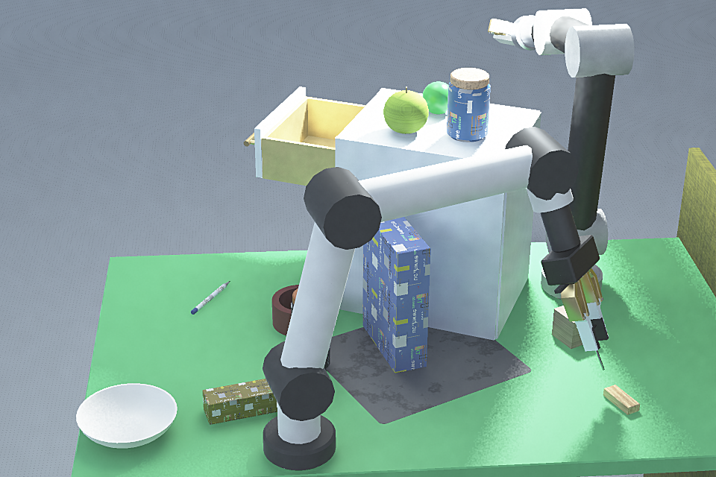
Any idea how far the box at (397, 294) is from the jar at (468, 104) (feet)?
about 1.1 feet
distance camera the bowl at (127, 415)
(in feet)
about 6.7 feet
Distance of the box at (397, 294) from the lens (feet)?
about 6.9 feet
How far apart, point to point, are the ball at (436, 97) and the bowl at (127, 415) (feet)?
about 2.5 feet
Give the depth of the ball at (436, 97) relative to the camera. (in feet)
about 7.4 feet
Does the jar at (468, 104) sit beyond the 3 feet mark from the camera? Reply YES or NO.
YES
Next: depth of the surface at (638, 212) minus depth of the surface at (257, 316). (in feet)
about 6.0 feet
